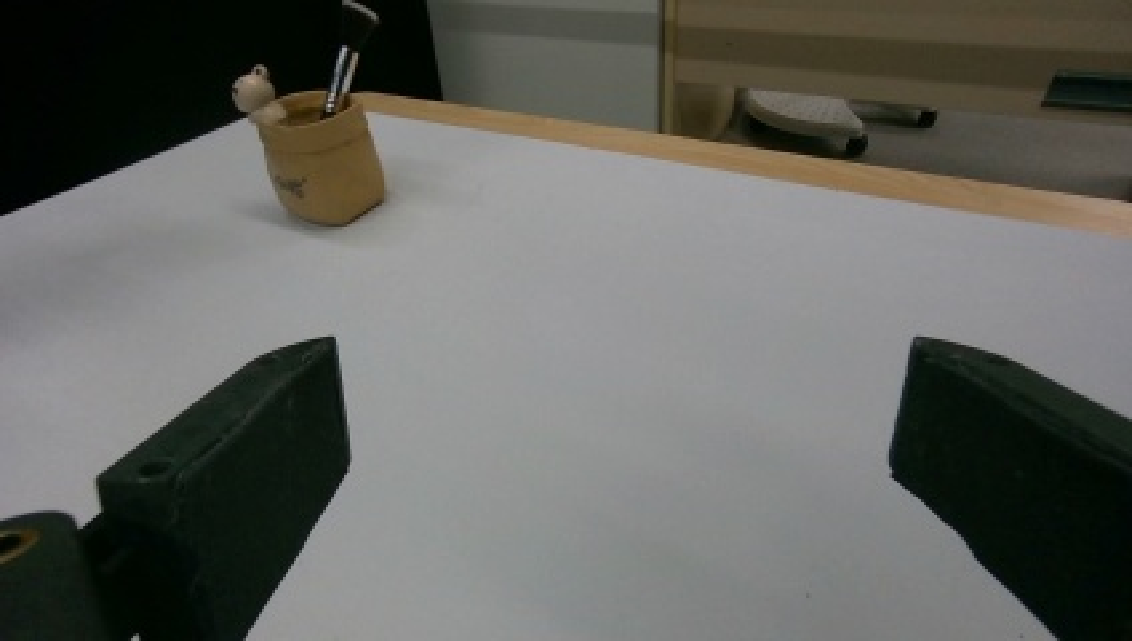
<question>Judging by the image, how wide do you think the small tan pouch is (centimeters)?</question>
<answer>about 7.7 cm</answer>
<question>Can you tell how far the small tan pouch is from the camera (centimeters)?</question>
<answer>about 39.8 cm</answer>
